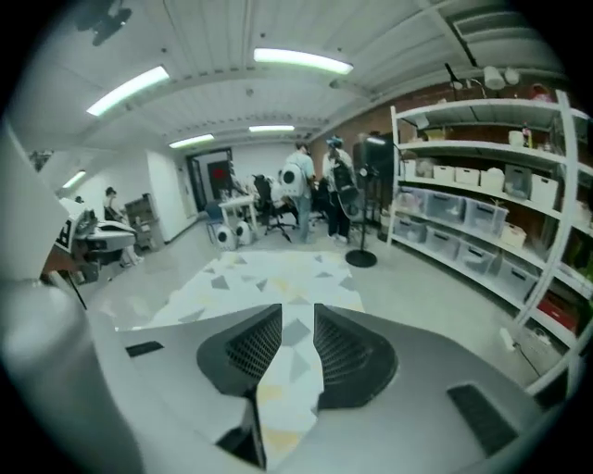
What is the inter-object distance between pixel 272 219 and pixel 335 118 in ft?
11.004

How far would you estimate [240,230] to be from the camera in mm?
2352

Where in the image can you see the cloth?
(289, 356)

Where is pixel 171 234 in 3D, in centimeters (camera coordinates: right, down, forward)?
(-337.4, -6.1, 305.7)

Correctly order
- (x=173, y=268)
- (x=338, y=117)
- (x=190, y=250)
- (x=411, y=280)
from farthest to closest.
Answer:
1. (x=338, y=117)
2. (x=190, y=250)
3. (x=173, y=268)
4. (x=411, y=280)

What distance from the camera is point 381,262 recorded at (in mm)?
1581

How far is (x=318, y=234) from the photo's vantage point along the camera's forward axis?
2.572m

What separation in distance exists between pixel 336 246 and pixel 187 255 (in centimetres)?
267.0

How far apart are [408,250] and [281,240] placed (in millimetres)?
2071

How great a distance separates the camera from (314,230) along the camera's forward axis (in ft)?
9.184

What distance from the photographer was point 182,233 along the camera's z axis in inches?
137.28

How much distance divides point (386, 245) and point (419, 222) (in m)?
0.609

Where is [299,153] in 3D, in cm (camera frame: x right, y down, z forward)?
(4.7, -120.5, 183.6)

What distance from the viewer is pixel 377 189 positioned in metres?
2.367

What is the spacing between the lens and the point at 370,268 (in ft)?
4.918

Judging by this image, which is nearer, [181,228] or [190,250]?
[190,250]

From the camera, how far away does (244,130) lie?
3.640 metres

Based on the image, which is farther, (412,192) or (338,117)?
(338,117)
